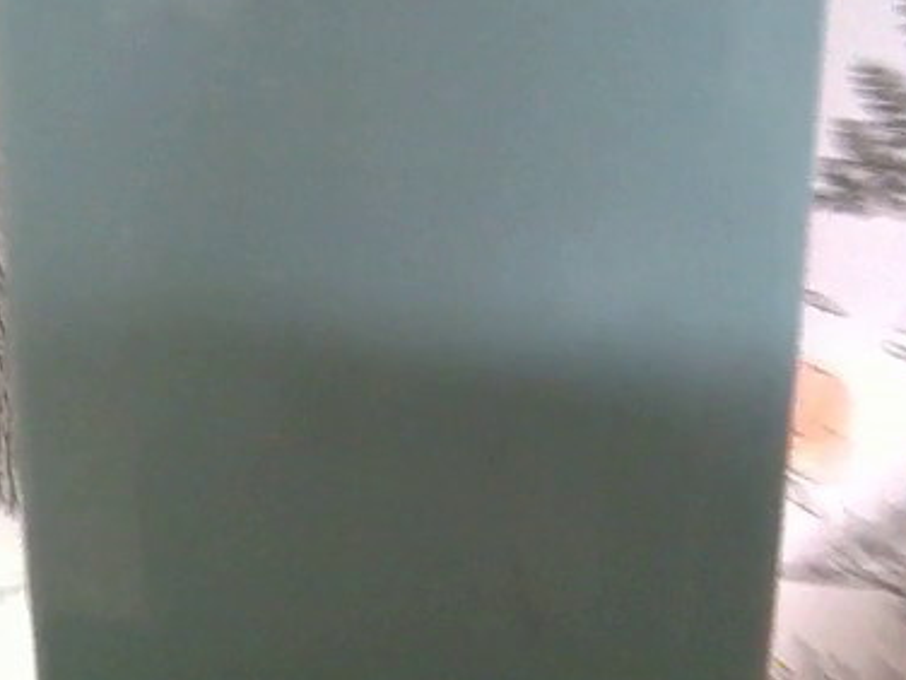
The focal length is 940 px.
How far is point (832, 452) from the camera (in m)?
0.13
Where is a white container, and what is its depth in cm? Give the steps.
Position in the image: (406, 92)
Endpoints: (18, 359), (791, 359)
Span in the image = 791 - 18 = 773 px
Actual span ≈ 4.2 cm
Distance = focal length * actual span / span in the image = 940 * 4.2 / 773 = 5.1 cm
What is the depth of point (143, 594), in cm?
5.0
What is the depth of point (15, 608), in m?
0.13
